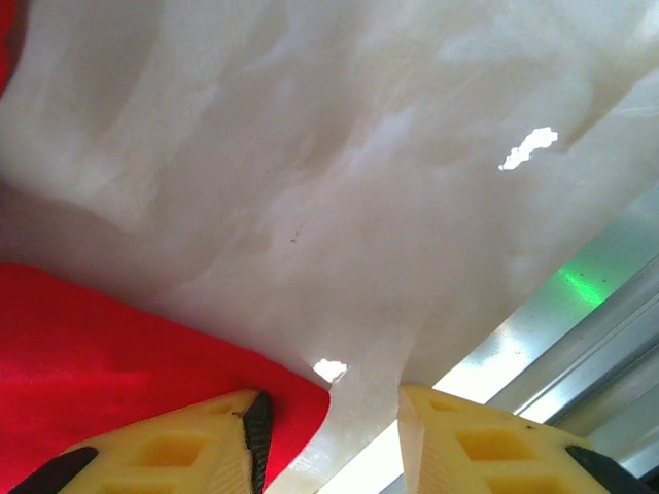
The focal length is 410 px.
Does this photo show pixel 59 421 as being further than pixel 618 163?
Yes

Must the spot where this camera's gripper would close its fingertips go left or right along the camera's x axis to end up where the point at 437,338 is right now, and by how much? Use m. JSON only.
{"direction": "right", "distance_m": 0.021}

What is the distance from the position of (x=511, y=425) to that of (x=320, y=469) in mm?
49

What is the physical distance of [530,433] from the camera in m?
0.067

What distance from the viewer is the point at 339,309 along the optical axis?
82mm

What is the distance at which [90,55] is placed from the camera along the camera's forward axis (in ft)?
0.224

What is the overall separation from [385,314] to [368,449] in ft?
0.136

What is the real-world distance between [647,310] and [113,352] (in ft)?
0.400

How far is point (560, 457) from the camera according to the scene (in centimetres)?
6.0

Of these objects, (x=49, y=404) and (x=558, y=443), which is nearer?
(x=558, y=443)

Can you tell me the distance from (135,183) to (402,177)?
0.162 feet

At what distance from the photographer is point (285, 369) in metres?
0.088

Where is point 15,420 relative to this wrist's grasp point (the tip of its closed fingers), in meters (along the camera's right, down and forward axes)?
(-0.074, 0.004, 0.000)

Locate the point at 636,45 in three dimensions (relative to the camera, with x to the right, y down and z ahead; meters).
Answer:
(0.048, -0.032, 0.063)

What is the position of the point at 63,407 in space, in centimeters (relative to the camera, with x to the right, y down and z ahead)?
(-6.1, 3.6, 9.2)

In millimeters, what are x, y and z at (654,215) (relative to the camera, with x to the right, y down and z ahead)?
(66, -7, 81)

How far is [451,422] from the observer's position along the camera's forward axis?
2.82 inches

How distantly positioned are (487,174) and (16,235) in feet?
0.303

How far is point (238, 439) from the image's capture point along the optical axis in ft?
0.234

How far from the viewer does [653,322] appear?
9.6cm

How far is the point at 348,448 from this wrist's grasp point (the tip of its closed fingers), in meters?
0.012

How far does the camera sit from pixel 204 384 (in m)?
0.089
